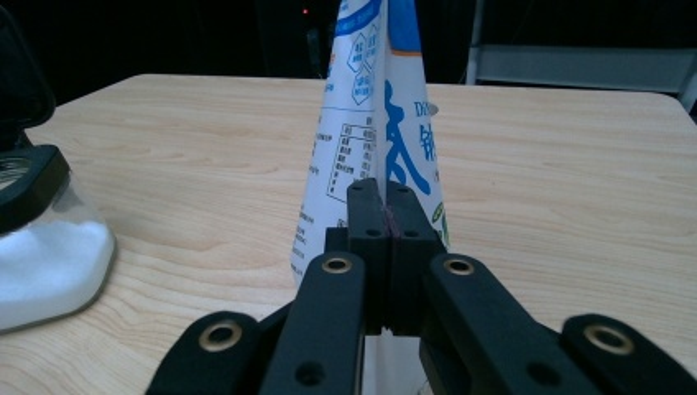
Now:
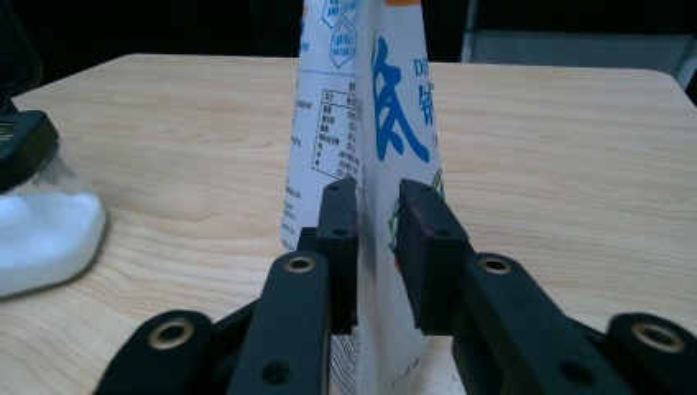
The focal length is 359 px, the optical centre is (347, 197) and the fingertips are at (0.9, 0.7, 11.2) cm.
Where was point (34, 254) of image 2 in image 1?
[43, 286]
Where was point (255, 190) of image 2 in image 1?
[261, 218]
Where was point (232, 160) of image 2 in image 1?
[238, 186]
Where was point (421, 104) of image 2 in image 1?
[422, 141]
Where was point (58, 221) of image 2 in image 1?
[67, 252]
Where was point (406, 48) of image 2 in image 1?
[409, 92]
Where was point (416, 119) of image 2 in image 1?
[418, 154]
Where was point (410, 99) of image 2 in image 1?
[412, 136]
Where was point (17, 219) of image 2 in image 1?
[28, 251]
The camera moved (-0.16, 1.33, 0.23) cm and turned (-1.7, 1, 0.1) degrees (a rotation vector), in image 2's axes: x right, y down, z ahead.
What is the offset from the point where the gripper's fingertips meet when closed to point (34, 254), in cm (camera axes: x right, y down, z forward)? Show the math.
Match in image 1: (43, 286)
Lens distortion: small
Without the rotation = (43, 286) rotated by (1.7, -1, -0.1) degrees = (34, 277)
Disparity in y = 277 - 254 = 23 px
Pixels from centre = 277 - 197 = 80 px
Depth = (focal length × move down - pixels from centre × move ahead) / disparity = (359 × 1.33 - 80 × 0.23) / 23 = (477.47 - 18.4) / 23 = 459.07 / 23 = 20.0 cm
Right of the camera ≈ -17.7 cm
Down from the camera ≈ 3.2 cm
From the fingertips = (right, down, depth) - fingertips = (-17.7, 3.2, 20.0) - (0.9, 0.7, 11.2) = (-18.6, 2.5, 8.8) cm
Between the fingers? no
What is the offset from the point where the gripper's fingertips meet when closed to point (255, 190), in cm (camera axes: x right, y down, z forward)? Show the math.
Match in image 1: (261, 218)
Lens distortion: small
Without the rotation = (261, 218) rotated by (1.7, -1, -0.1) degrees = (254, 208)
Disparity in y = 208 - 190 = 18 px
Pixels from centre = 208 - 197 = 11 px
Depth = (focal length × move down - pixels from centre × move ahead) / disparity = (359 × 1.33 - 11 × 0.23) / 18 = (477.47 - 2.53) / 18 = 474.94 / 18 = 26.4 cm
Right of the camera = (x - centre x) × depth / focal length = (255 - 347) × 26.4 / 359 = -6.8 cm
Down from the camera = (y - centre y) × depth / focal length = (190 - 197) × 26.4 / 359 = -0.5 cm
From the fingertips = (right, down, depth) - fingertips = (-6.8, -0.5, 26.4) - (0.9, 0.7, 11.2) = (-7.7, -1.2, 15.2) cm
Between the fingers? no
